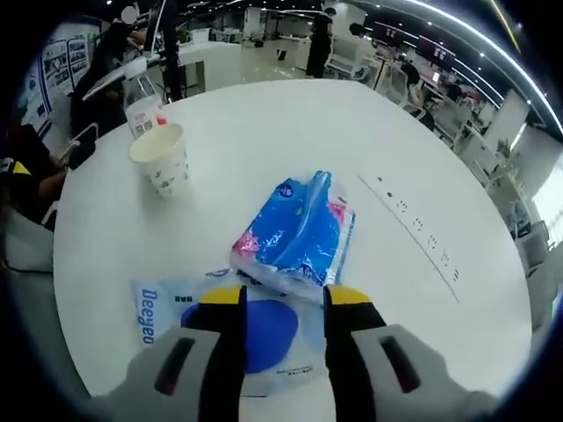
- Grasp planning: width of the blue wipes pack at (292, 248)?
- 0.109 meters
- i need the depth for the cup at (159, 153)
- 0.161 meters
